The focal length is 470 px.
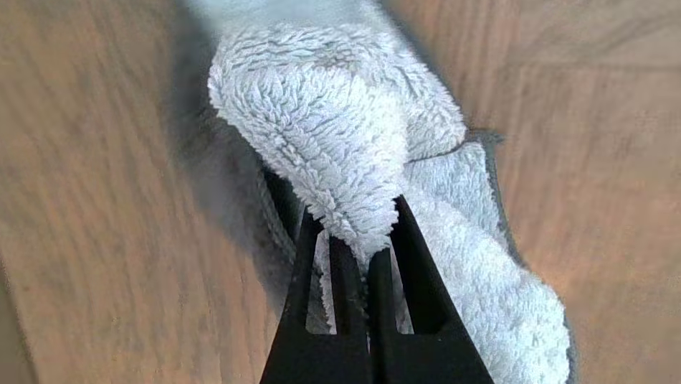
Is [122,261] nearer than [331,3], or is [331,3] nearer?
[331,3]

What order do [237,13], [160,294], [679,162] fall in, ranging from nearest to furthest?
[237,13] → [679,162] → [160,294]

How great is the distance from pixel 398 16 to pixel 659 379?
0.216 m

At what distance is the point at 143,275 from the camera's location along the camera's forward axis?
221 mm

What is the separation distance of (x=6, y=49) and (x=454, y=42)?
17.6 centimetres

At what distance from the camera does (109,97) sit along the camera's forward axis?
0.188m

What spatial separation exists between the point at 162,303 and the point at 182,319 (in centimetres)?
1.3

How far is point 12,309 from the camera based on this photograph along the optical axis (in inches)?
9.20

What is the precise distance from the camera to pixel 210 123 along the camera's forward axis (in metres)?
0.189

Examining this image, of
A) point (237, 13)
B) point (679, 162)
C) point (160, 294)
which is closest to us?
point (237, 13)

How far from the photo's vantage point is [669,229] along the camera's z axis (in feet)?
0.663

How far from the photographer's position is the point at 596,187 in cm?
19.7

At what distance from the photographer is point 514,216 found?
205 mm

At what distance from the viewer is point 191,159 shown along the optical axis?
19.6 cm

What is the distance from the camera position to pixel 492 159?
19.2 centimetres

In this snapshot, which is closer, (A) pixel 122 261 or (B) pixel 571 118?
(B) pixel 571 118

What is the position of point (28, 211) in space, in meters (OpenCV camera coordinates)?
(-0.147, 0.009, 0.210)

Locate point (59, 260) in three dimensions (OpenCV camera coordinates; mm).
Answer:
(-139, 34, 220)

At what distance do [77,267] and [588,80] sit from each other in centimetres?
23.8

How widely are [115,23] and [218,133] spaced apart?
56 millimetres

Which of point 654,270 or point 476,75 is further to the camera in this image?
point 654,270

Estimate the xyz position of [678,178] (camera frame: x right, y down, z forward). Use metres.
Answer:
(0.134, -0.005, 0.193)
